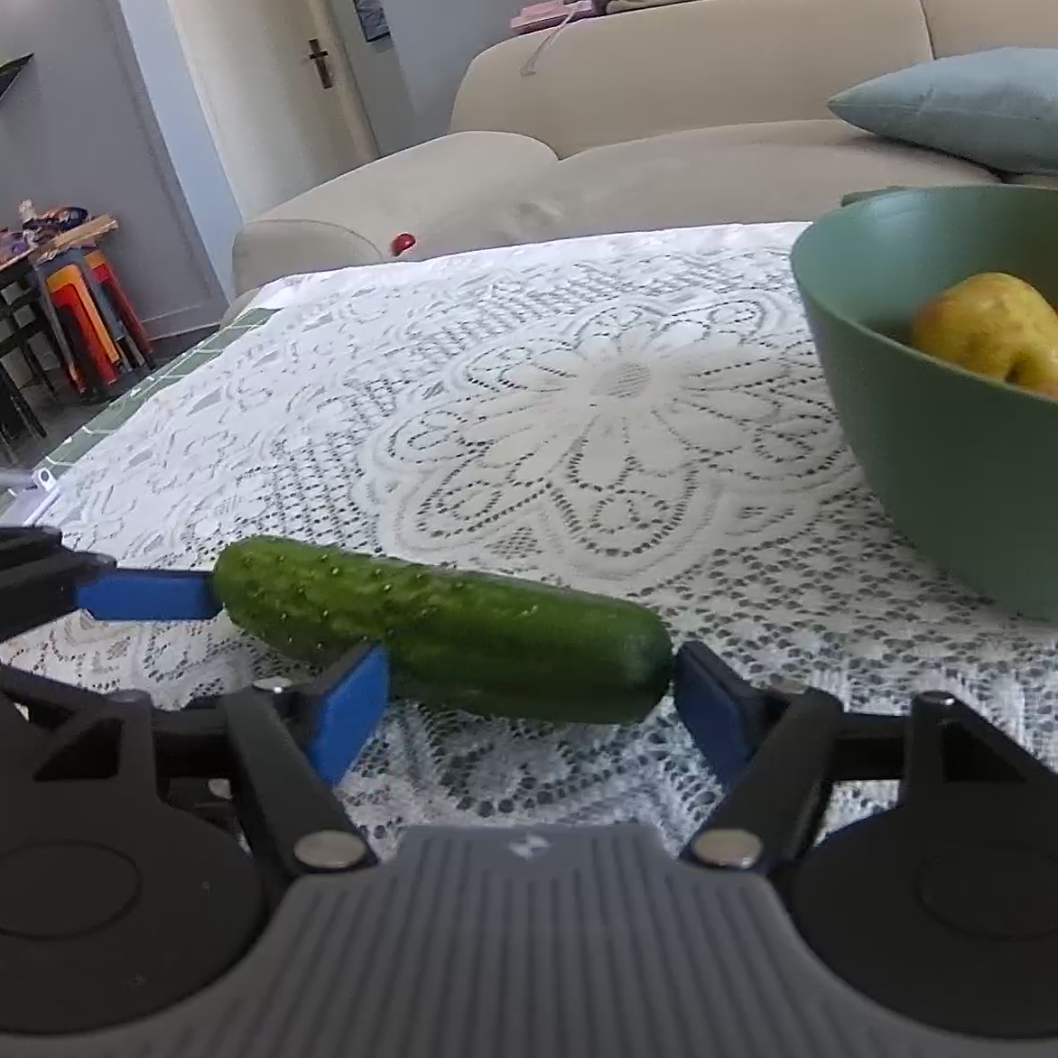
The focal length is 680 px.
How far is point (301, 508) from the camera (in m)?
0.302
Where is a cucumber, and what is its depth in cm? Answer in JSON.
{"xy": [487, 645], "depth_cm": 13.8}
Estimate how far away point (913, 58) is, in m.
0.846
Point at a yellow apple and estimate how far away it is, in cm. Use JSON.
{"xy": [989, 323], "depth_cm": 17.1}
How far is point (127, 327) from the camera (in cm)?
235.9
